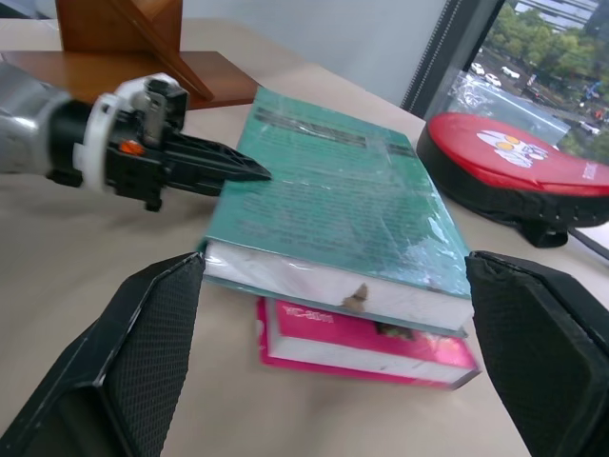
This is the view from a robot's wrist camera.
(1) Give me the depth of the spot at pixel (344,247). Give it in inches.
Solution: Maybe 9.1 in.
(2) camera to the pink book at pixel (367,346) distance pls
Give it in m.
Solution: 0.222 m, roughly.
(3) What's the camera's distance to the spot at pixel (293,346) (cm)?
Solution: Somewhere near 21.6 cm.
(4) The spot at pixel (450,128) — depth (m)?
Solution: It's roughly 0.522 m from the lens.
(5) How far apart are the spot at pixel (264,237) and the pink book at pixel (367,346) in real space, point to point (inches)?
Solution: Best guess: 3.5 in.
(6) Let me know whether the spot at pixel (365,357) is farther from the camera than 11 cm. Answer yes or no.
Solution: yes
